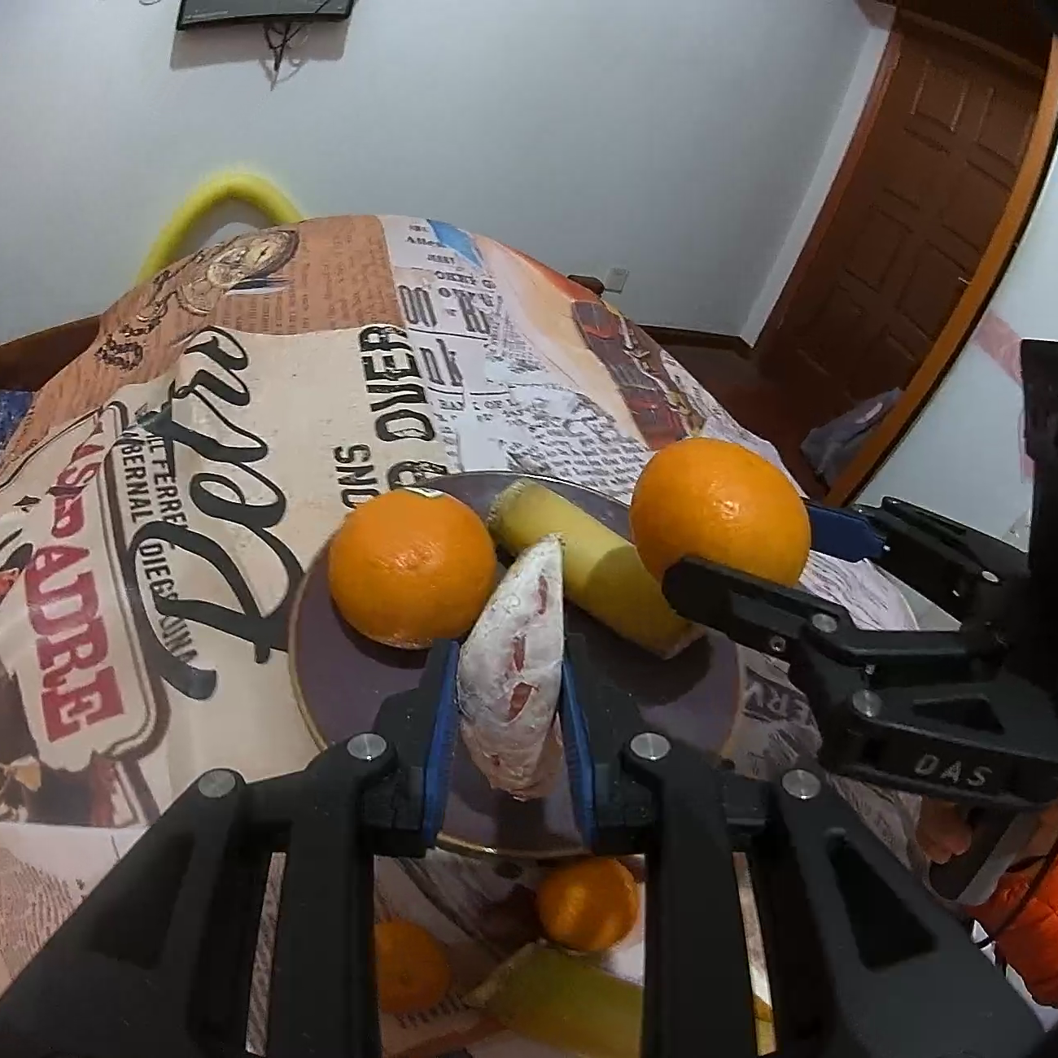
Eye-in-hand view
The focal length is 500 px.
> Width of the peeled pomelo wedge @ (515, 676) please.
2.2 centimeters.
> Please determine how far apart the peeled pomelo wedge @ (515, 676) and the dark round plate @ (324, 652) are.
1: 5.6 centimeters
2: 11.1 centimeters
2: 11.1 centimeters
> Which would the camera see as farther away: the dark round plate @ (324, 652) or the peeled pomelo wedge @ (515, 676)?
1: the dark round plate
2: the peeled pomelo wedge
1: the dark round plate
